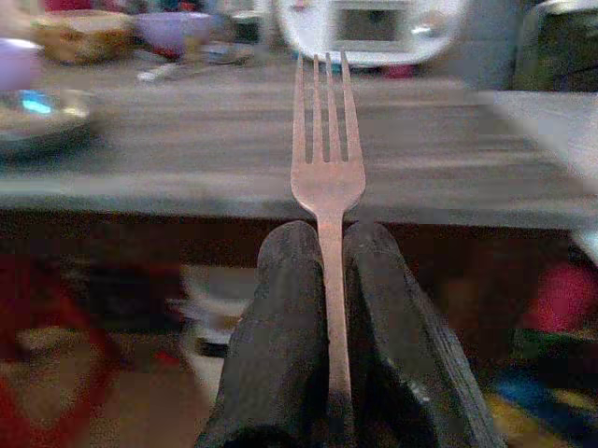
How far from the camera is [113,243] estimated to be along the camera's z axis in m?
0.306

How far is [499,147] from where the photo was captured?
33.5 cm

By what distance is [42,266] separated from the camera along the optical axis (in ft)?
2.514

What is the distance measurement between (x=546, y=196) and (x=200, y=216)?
0.818 feet

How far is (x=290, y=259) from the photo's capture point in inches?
3.04

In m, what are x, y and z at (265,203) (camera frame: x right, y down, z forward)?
(-0.023, -0.012, 0.267)

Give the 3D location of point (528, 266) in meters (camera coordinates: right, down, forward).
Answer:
(0.176, 0.035, 0.286)

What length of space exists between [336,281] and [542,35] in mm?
746

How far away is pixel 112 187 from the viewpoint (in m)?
0.289

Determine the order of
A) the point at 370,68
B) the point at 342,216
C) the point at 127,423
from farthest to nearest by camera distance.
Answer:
the point at 127,423
the point at 370,68
the point at 342,216

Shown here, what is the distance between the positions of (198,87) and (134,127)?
0.151 metres

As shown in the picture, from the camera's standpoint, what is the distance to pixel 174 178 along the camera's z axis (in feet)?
0.976

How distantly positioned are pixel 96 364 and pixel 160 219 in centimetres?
81.5

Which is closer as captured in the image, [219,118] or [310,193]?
[310,193]

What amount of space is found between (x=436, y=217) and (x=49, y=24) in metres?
0.654

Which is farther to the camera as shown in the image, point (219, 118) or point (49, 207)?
point (219, 118)

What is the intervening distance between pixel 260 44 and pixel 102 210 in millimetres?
582

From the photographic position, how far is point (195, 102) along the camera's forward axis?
0.451 meters

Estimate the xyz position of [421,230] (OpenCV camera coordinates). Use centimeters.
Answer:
(8.7, 0.7, 26.4)

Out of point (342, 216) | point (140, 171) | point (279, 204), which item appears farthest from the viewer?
point (140, 171)

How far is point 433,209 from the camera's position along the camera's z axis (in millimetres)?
259

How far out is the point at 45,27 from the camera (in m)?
0.584

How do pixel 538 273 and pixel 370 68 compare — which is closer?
pixel 538 273
